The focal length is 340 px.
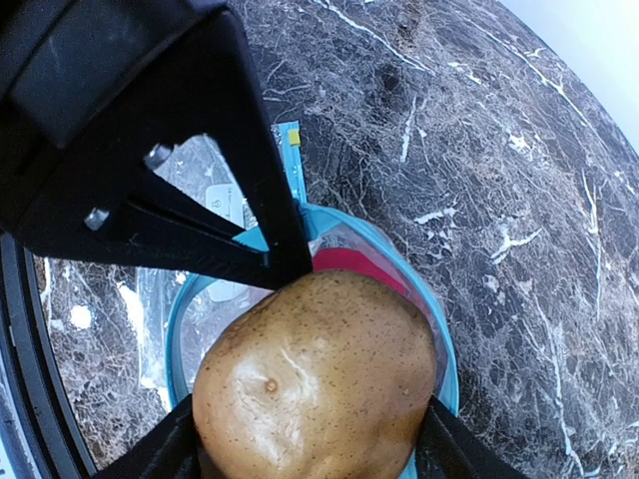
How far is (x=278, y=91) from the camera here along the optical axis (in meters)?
0.29

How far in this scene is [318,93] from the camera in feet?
0.97

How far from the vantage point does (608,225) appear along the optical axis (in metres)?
0.27

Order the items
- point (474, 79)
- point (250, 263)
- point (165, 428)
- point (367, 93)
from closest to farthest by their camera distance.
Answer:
point (165, 428) → point (250, 263) → point (367, 93) → point (474, 79)

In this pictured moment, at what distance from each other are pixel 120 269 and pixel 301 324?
0.650 feet

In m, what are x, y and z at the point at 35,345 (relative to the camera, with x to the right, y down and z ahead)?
(-0.215, 0.082, 0.199)

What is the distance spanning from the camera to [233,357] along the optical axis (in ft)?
0.28

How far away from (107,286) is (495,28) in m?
0.56

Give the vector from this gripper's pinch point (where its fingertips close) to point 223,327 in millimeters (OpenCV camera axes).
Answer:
(-58, 6, 125)

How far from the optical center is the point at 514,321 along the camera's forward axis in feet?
0.76

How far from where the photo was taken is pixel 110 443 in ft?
0.60

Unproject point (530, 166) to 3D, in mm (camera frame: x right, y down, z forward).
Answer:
(219, -74, 287)

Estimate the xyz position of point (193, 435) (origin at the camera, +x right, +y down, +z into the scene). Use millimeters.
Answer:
(-34, 56, 83)

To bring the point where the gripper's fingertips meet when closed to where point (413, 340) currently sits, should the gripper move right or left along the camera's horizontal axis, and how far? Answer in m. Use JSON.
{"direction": "right", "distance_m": 0.029}

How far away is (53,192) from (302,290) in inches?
2.66

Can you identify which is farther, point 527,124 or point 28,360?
point 527,124

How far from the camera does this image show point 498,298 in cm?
23.8

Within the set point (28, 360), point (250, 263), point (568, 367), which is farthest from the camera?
point (568, 367)

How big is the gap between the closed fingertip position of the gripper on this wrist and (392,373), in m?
0.03

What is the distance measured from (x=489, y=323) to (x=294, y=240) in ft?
0.68

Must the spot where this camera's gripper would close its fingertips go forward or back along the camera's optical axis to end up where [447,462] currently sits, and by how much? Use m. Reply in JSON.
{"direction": "back", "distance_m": 0.023}

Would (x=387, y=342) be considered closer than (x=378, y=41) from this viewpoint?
Yes

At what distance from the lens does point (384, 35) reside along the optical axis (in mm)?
339

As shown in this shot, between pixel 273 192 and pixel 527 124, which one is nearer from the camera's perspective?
pixel 273 192

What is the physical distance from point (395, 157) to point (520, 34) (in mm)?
358

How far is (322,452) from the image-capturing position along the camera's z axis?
70mm

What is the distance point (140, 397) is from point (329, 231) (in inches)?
7.35
